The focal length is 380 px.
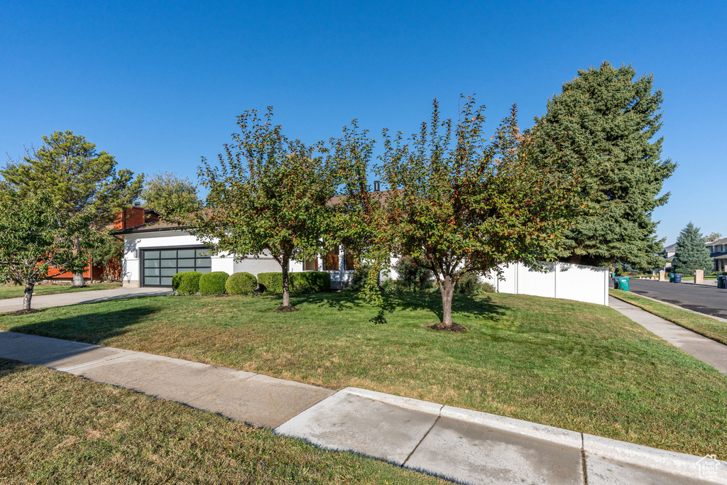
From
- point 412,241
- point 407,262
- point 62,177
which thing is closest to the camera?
point 412,241

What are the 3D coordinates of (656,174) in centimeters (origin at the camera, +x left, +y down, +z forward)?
(-1470, -342, 1889)

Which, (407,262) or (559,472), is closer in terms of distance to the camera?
(559,472)

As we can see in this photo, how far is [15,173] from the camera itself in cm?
2302

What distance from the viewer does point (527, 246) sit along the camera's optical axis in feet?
24.6

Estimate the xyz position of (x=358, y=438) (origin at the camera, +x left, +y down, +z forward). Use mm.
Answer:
(52, 1905, 3658)

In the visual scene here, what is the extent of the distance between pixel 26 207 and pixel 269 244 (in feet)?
23.7

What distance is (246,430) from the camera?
3.70 metres

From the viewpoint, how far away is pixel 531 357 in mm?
6480

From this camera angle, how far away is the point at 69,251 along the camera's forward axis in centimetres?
1196

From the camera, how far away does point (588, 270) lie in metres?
15.9

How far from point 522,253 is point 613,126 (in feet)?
51.9

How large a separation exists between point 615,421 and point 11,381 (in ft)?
24.6

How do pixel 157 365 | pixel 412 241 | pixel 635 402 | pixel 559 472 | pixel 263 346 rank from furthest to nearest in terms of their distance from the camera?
pixel 412 241 > pixel 263 346 > pixel 157 365 > pixel 635 402 > pixel 559 472

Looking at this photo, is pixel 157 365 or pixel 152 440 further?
pixel 157 365

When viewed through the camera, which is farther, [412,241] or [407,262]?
[407,262]

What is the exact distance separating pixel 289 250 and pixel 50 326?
6141 millimetres

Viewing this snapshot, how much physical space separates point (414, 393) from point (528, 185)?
479cm

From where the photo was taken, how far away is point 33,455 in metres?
3.17

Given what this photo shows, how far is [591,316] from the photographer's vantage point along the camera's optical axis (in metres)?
11.6

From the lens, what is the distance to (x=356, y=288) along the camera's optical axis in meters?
18.8

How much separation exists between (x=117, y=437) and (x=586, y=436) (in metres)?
4.46

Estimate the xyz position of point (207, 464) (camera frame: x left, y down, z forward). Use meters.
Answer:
(1.28, 1.81, 3.08)
